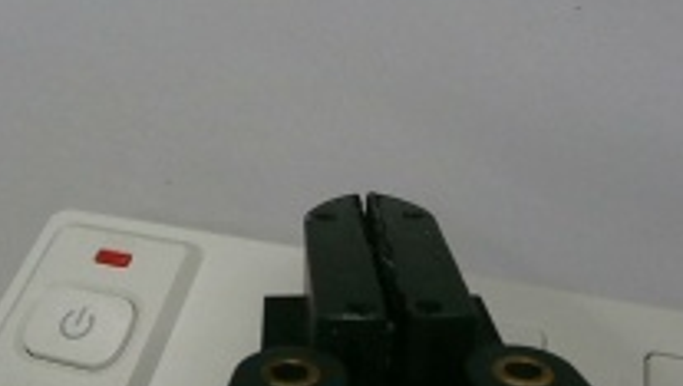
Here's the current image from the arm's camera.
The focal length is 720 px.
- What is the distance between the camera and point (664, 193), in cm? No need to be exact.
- 16cm.
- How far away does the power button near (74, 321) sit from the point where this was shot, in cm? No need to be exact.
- 11cm.
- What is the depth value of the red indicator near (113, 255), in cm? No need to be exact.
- 12cm.
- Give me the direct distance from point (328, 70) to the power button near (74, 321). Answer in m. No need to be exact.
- 0.10m.
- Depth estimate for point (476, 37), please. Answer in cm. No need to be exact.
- 19cm.
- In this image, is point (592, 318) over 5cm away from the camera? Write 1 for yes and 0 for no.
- 1
